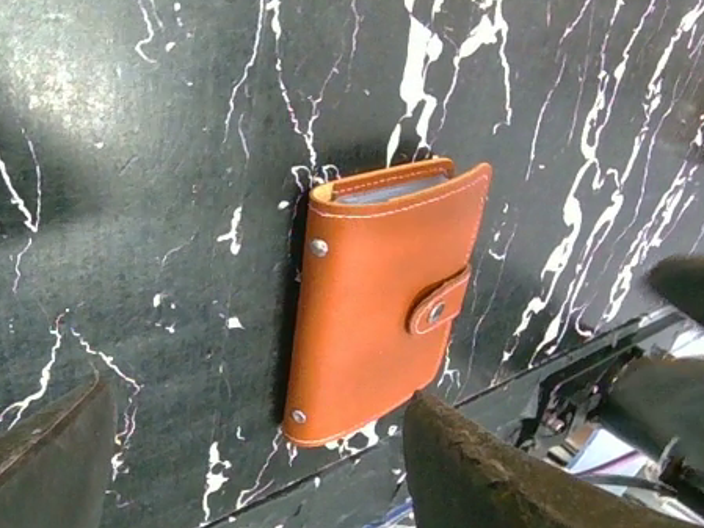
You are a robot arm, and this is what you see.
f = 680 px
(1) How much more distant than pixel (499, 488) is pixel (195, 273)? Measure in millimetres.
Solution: 115 mm
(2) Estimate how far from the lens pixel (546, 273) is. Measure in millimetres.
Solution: 378 mm
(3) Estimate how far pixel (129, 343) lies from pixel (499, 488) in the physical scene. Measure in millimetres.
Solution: 138 mm
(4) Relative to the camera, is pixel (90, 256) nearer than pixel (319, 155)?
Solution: Yes
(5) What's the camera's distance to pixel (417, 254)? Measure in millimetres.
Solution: 243 mm
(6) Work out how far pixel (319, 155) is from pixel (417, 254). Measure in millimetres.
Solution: 52 mm
